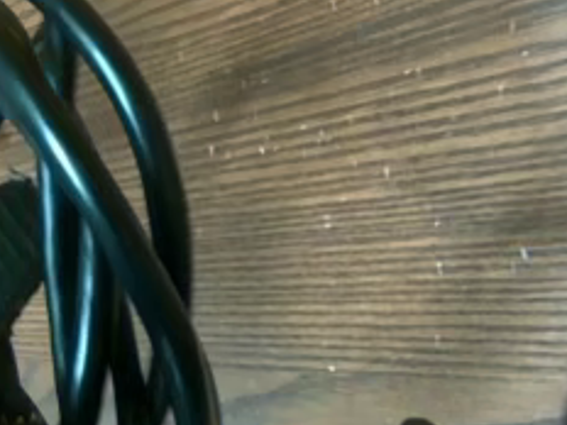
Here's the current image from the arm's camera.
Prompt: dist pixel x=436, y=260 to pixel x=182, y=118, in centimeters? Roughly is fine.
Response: 9

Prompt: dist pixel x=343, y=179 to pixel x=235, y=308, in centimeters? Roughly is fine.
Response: 6

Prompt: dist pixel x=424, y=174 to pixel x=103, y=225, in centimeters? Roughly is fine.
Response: 10

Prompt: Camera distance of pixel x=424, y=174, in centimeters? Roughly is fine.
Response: 20

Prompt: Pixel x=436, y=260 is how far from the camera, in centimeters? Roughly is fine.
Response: 20

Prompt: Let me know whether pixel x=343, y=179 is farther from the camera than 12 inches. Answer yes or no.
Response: No.

